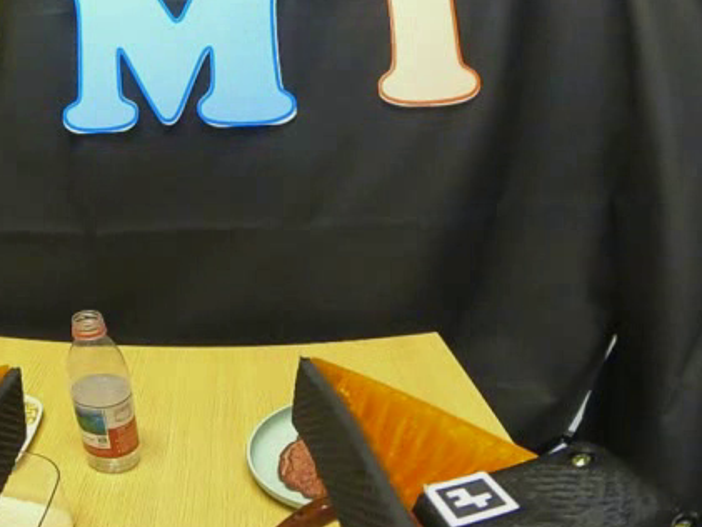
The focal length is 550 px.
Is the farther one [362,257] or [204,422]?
[362,257]

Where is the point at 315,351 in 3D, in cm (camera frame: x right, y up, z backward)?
(-4.2, -13.8, -74.6)

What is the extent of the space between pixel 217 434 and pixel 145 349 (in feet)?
0.727

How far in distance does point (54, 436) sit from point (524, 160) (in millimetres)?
782

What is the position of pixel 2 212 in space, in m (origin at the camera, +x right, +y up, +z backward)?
(-0.508, 0.069, -0.670)

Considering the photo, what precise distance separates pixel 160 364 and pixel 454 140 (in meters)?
0.563

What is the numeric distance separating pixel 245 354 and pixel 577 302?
1.842 feet

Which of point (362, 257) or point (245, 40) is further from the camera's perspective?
point (362, 257)

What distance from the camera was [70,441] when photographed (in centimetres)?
51.7

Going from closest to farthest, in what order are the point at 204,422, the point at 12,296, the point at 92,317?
the point at 92,317 < the point at 204,422 < the point at 12,296

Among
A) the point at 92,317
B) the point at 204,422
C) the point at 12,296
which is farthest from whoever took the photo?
the point at 12,296

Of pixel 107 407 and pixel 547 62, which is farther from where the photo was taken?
pixel 547 62

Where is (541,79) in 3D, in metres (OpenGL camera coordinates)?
(0.328, 0.302, -0.792)

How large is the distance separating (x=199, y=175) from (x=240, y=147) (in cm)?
7.5

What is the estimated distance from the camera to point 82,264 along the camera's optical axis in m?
0.731

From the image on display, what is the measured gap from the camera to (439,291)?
89.2 cm

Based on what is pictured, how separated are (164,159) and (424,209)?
40.4 cm

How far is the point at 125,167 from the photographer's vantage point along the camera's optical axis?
0.697 metres

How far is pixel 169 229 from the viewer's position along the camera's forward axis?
745 mm

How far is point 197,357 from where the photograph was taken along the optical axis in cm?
71.6

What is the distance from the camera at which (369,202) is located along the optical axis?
80.7 cm

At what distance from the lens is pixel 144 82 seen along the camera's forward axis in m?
0.660

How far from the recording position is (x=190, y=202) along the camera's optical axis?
0.740 meters
